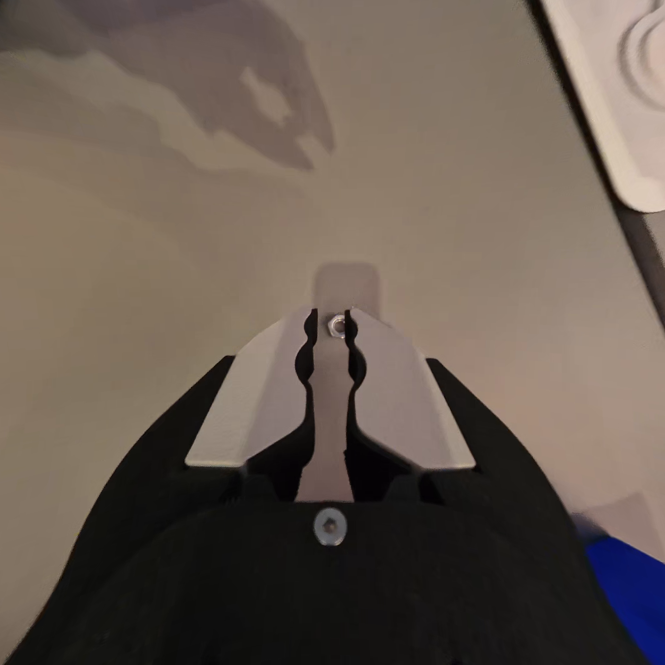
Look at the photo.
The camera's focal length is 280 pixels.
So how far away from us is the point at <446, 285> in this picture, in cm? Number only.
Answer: 21.3
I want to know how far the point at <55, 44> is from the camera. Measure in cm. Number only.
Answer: 20.8
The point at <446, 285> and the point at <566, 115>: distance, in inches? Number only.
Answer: 6.9
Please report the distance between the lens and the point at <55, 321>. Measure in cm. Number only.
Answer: 19.6
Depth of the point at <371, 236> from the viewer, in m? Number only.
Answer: 0.212
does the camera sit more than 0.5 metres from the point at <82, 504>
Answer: no
